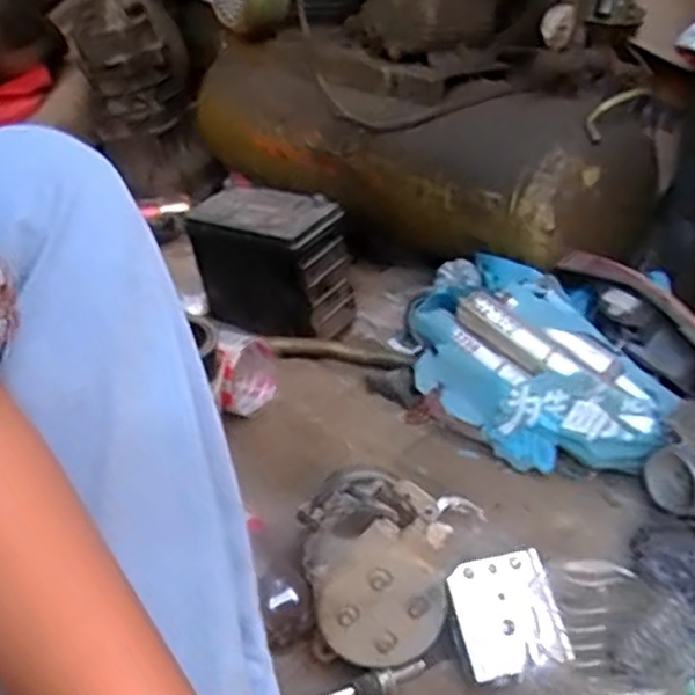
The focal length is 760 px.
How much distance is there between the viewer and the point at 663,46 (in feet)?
4.227

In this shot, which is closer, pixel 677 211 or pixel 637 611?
pixel 637 611

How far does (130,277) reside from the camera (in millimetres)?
435

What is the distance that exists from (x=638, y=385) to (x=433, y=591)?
413mm

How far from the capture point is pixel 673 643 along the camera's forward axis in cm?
65.0

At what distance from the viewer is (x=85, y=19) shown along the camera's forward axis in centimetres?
164.2

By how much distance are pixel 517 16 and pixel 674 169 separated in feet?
1.262

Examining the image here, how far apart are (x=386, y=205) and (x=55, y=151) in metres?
0.955

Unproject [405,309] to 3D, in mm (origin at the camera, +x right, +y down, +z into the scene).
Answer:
(100, -66, 1297)

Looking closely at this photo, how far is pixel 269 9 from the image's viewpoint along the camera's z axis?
1.410 m

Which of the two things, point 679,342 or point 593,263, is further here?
point 593,263

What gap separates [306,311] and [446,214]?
0.266 m

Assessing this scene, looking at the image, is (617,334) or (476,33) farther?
(476,33)

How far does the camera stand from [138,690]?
0.321 metres

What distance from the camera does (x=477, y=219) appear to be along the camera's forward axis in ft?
3.656

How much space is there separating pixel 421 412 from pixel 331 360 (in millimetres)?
184

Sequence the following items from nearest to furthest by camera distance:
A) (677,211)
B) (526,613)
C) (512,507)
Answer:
(526,613) < (512,507) < (677,211)

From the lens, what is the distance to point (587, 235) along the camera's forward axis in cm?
103.5

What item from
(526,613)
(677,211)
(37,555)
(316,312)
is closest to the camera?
(37,555)

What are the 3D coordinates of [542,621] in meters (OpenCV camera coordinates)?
(0.160, 0.223, 0.646)

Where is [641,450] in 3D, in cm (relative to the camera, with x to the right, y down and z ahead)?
(31.7, 10.9, 83.9)

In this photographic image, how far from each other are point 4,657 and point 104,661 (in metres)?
0.041

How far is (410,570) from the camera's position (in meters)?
0.609
